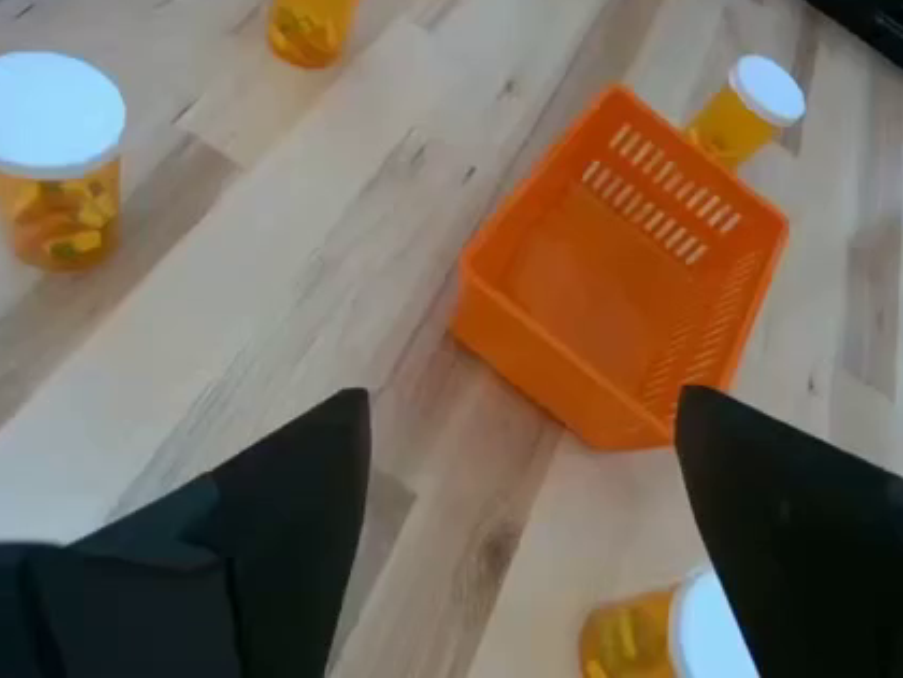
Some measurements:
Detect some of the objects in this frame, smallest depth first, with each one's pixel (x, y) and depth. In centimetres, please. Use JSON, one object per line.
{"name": "orange pill bottle", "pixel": [689, 629], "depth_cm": 20.6}
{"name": "orange plastic basket", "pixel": [631, 267], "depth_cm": 36.2}
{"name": "orange pill bottle", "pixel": [760, 100], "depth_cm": 36.4}

